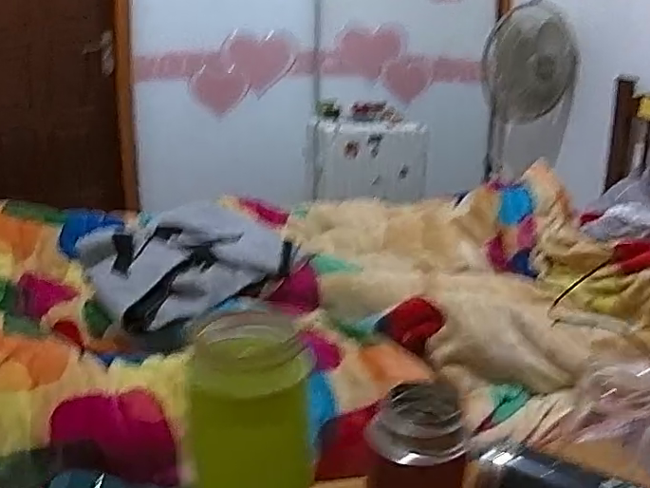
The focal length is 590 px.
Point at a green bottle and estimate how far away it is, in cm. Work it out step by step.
Pixel: (251, 454)
Edge pixels: (195, 465), (311, 463)
Size in pixels = sqrt((311 - 195)^2 + (465 - 463)^2) = 116 px
Real size: about 5.9 cm
Depth = focal length * real size / size in pixels = 590 * 5.9 / 116 = 30.0 cm
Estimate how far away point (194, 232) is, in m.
0.95
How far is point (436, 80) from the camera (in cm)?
218.5
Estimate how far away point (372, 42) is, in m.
2.08
